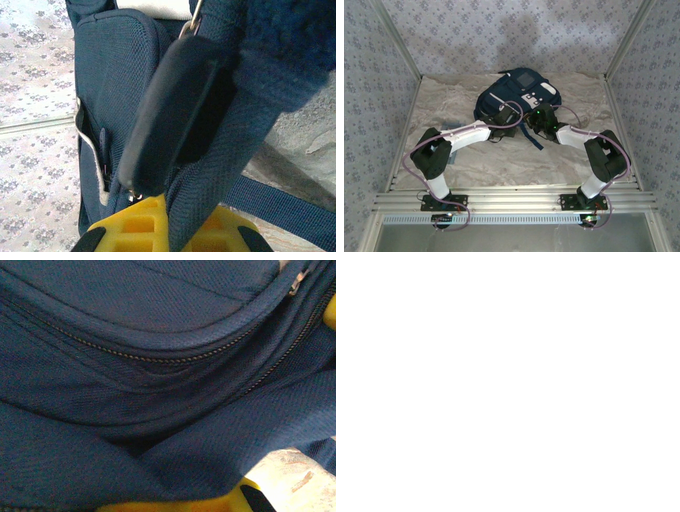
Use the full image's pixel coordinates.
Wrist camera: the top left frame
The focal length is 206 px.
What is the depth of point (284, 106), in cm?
4.8
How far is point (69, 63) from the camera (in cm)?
53.2
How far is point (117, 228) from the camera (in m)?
0.06
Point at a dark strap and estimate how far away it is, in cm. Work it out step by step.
Pixel: (283, 202)
Opposite edges: (280, 227), (294, 196)
Size in pixels = sqrt((294 - 280)^2 + (227 - 196)^2) = 34 px
Physical size ≈ 2.1 cm
Depth = focal length * physical size / size in pixels = 206 * 2.1 / 34 = 12.7 cm
